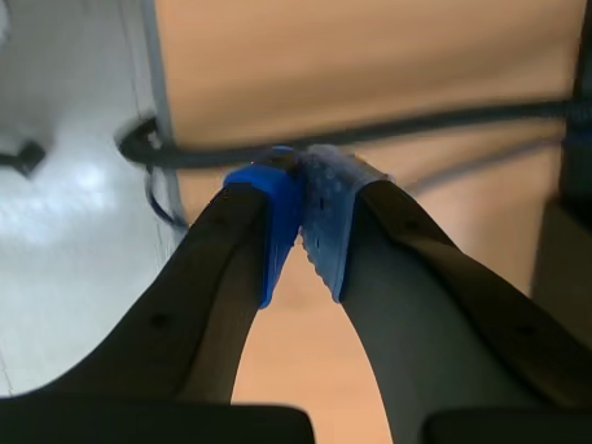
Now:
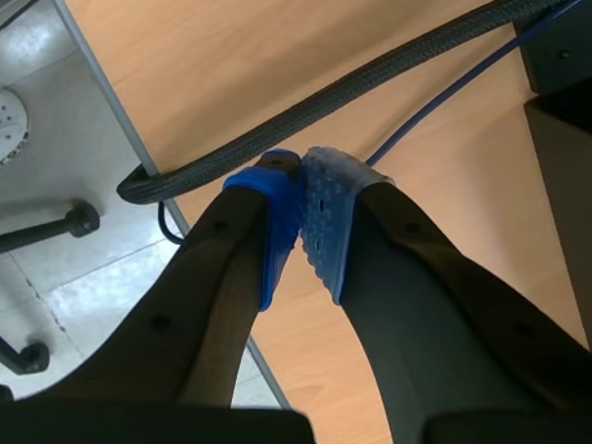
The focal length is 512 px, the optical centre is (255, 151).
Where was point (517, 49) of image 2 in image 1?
[559, 146]
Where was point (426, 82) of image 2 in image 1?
[467, 145]
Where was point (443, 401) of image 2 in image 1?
on the gripper
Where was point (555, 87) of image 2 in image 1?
[582, 195]
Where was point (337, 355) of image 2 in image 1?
[275, 375]
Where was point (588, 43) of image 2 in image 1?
out of view
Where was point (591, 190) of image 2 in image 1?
[585, 302]
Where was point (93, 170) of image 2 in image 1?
[51, 96]
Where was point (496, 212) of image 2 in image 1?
hidden
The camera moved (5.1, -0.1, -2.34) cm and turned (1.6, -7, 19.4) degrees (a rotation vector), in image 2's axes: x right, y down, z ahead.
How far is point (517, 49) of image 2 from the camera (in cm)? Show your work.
In image 1: (559, 146)
Lens distortion: small
Without the rotation = (559, 146) rotated by (-1.6, 7, -19.4) degrees = (630, 40)
Disparity in x = 630 - 517 = 113 px
Pixels from centre = 630 - 255 = 375 px
Depth = (focal length * move right - pixels from centre * move ahead) / disparity = (512 * 5.1 - 375 * (-2.34)) / 113 = (2611.2 - (-877.5)) / 113 = 3488.7 / 113 = 30.9 cm
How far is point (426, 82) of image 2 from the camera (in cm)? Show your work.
In image 1: (467, 145)
Lens distortion: small
Without the rotation = (467, 145) rotated by (-1.6, 7, -19.4) degrees = (530, 74)
Disparity in x = 530 - 426 = 104 px
Pixels from centre = 530 - 255 = 275 px
Depth = (focal length * move right - pixels from centre * move ahead) / disparity = (512 * 5.1 - 275 * (-2.34)) / 104 = (2611.2 - (-643.5)) / 104 = 3254.7 / 104 = 31.3 cm
